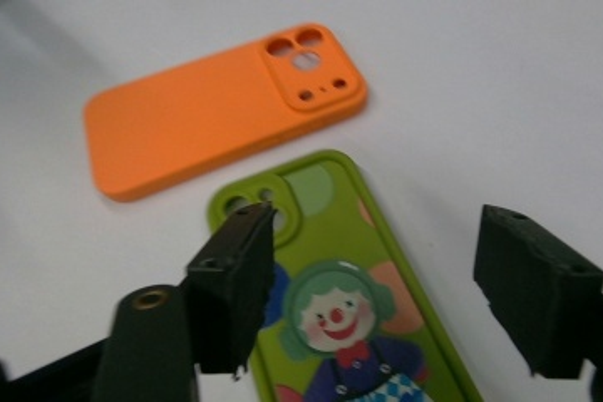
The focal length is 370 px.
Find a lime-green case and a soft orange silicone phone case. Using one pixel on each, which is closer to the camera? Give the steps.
Lime-green case: pixel (354, 344), depth ≈ 14.2 cm
Soft orange silicone phone case: pixel (188, 119), depth ≈ 20.0 cm
Comparison: 14.2 < 20.0
Answer: lime-green case
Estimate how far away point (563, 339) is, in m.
0.069
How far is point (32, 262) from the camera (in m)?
0.179
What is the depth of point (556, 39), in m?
0.225
